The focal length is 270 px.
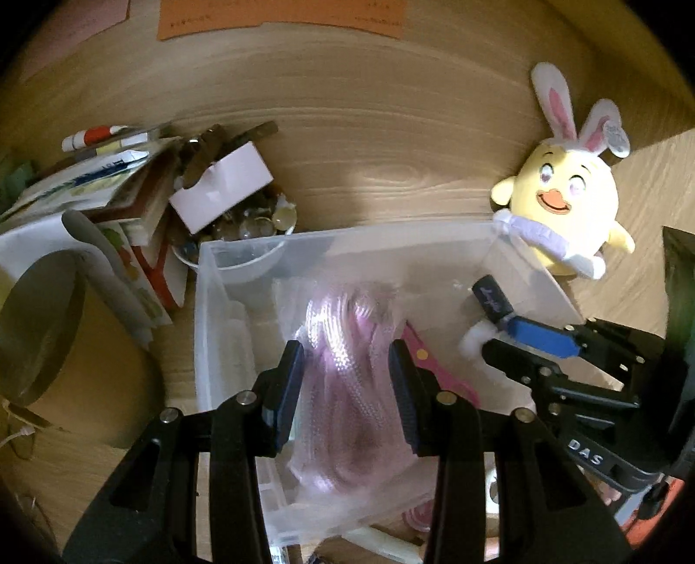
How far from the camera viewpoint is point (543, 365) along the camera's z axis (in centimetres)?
11.3

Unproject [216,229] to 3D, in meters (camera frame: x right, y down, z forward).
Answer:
(-0.096, -0.038, 0.178)

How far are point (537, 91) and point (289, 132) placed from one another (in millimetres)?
308

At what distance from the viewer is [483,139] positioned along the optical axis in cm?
26.5

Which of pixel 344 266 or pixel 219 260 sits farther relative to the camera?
pixel 344 266

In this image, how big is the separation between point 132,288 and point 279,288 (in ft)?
0.365

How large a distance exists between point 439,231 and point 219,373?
7.11 inches

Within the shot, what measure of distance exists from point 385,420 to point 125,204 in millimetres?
190

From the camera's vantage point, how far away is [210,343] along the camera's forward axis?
0.114m

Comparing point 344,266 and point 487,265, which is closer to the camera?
point 344,266

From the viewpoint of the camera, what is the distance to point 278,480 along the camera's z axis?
0.128m

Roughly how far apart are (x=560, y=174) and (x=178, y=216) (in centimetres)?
38.8

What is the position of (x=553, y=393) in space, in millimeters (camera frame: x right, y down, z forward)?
(101, 55, 93)

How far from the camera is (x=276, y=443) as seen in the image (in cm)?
6.6

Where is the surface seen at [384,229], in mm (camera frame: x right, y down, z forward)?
(26, -35, 181)

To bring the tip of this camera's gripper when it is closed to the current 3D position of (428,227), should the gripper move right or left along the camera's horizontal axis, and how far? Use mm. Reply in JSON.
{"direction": "right", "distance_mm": 61}

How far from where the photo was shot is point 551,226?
0.772ft

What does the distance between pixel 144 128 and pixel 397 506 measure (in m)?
0.348

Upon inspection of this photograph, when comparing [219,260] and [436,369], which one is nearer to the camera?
[219,260]

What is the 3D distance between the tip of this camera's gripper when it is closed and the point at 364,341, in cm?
2.5

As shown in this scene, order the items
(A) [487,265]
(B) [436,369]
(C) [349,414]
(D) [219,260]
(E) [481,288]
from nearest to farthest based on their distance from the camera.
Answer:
(C) [349,414] → (D) [219,260] → (B) [436,369] → (E) [481,288] → (A) [487,265]

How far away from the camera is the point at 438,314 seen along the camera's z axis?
0.233 m

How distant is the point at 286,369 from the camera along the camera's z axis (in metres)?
0.095

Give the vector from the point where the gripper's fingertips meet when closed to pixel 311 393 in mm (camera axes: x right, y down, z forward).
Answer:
(-20, 28, 8)

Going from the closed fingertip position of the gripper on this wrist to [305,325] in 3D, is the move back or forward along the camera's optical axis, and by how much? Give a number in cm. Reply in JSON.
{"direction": "forward", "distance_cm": 2.5}

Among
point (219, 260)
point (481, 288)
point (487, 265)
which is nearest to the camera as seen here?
point (219, 260)

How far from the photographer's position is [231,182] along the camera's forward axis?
161 millimetres
